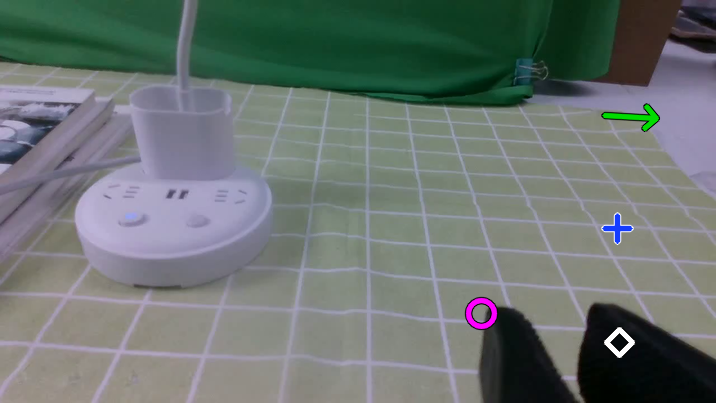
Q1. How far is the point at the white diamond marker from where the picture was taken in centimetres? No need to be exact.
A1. About 9 centimetres

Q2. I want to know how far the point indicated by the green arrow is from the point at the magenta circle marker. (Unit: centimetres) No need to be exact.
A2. About 44 centimetres

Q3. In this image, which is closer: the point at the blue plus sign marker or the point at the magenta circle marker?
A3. The point at the magenta circle marker

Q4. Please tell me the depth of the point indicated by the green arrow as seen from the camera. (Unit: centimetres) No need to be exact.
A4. About 62 centimetres

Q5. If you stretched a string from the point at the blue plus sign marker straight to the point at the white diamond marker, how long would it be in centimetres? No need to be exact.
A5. About 36 centimetres

